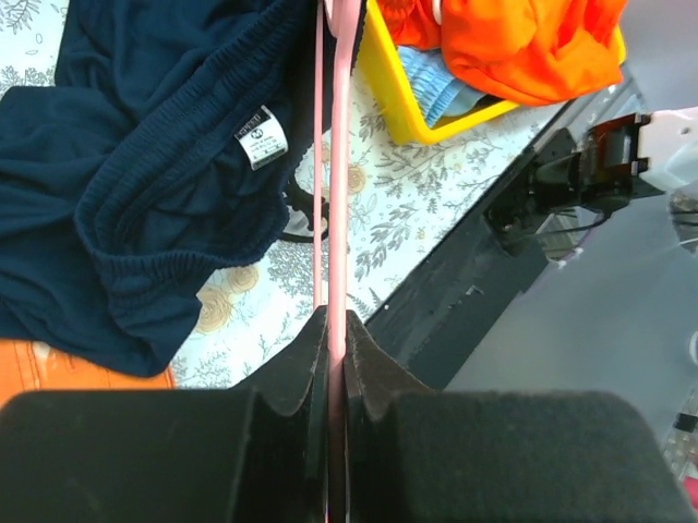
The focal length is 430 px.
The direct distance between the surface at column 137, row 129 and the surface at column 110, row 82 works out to 0.06m.
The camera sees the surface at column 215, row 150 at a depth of 0.30m.
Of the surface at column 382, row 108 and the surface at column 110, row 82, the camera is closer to the surface at column 110, row 82.
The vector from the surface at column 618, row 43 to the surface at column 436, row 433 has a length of 0.69m.
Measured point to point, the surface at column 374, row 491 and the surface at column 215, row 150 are 0.29m apart.
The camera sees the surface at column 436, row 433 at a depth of 0.03m.
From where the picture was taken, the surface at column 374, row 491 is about 0.05m away.
